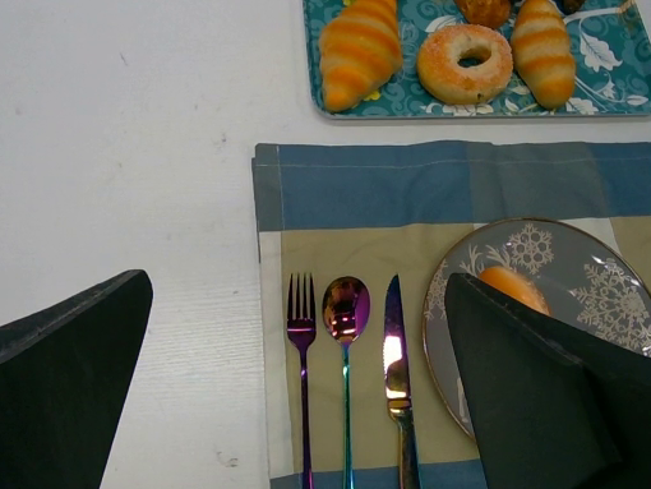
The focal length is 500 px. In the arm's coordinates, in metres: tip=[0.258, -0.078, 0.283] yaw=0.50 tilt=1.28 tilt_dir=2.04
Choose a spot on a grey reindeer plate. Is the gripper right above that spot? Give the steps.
Grey reindeer plate: pixel (592, 290)
Going straight down, the gripper lands at: (274, 375)
Error right in the image ≈ 0.273 m
Error up in the image ≈ 0.074 m
Image right, in the arm's axes = (cos(yaw), sin(yaw)) = (cos(0.50), sin(0.50)) = (0.878, 0.479)
Image up, in the arm's axes = (-sin(yaw), cos(yaw)) = (-0.479, 0.878)
Move = error right * image right + error up * image up = 0.273 * (0.878, 0.479) + 0.074 * (-0.479, 0.878) = (0.204, 0.196) m
Target = tip + move = (0.258, -0.078) + (0.204, 0.196) = (0.462, 0.118) m
Distance to move = sqrt(0.204^2 + 0.196^2) = 0.283 m
Lined up (within 0.02 m)? 0.283 >= 0.02, so no
